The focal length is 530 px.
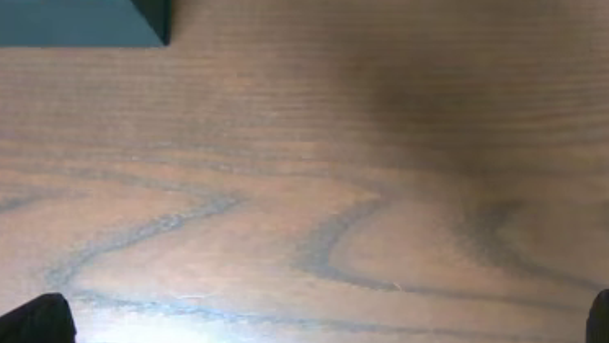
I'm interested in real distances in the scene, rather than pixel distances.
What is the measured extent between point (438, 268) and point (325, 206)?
72 millimetres

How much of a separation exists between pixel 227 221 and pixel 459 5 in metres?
0.188

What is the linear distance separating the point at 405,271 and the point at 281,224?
2.90 inches

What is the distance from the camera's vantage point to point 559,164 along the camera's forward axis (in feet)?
0.994

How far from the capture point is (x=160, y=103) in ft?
1.003

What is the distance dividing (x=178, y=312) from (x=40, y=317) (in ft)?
0.688

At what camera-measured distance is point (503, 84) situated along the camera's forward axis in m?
0.308

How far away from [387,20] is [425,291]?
159mm

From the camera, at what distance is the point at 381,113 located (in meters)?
0.306

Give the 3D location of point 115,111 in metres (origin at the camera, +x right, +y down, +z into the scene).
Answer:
(-0.108, -0.034, 0.305)

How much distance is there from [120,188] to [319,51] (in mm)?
138

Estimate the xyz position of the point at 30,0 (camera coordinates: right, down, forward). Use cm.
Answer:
(-12.3, -7.7, 23.6)

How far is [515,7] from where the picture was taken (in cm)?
31.4

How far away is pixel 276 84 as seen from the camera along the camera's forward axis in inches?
12.11

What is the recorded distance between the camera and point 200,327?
292mm

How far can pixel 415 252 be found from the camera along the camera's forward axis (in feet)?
0.975

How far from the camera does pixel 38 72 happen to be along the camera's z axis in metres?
0.307

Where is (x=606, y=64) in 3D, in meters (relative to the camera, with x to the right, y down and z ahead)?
(0.183, -0.065, 0.310)
